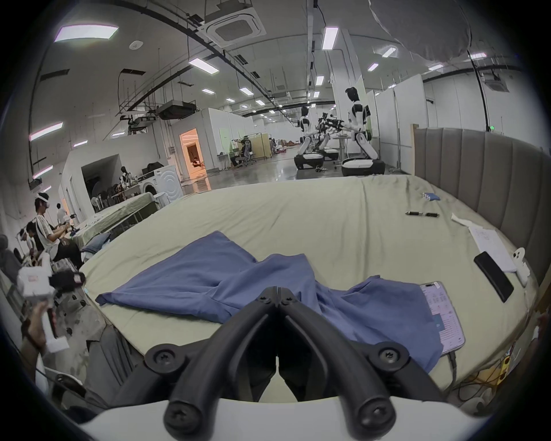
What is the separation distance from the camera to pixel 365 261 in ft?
1.067

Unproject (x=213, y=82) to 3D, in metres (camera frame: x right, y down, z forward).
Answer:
(-3.185, -7.151, 6.085)

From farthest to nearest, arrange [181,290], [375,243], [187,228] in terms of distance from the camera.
[187,228] > [375,243] > [181,290]

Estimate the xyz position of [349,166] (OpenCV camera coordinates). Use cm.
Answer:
(115.0, -85.0, 230.0)

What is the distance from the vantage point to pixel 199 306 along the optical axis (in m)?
0.274

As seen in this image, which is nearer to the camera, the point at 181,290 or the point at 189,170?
the point at 181,290

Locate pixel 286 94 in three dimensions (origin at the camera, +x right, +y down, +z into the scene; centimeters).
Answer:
(60.2, -663.6, 695.7)

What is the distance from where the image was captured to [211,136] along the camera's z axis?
252.15 inches

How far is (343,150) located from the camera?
13.437ft

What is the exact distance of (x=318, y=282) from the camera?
285mm

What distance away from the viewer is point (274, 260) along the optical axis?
37.1 cm

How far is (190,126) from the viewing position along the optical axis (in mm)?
6252

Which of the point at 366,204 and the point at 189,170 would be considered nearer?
the point at 366,204

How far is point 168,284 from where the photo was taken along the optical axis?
1.110ft

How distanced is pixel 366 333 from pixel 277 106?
9098mm

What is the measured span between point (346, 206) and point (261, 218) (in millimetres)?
334

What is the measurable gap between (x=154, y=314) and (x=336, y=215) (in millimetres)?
602

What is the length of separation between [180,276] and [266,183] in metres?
0.909

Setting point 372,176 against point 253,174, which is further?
point 253,174

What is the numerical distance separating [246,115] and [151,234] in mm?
8688

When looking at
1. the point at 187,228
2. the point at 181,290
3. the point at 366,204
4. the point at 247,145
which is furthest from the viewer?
the point at 247,145

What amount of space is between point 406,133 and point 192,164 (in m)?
8.563

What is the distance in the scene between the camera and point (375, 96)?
8.893ft
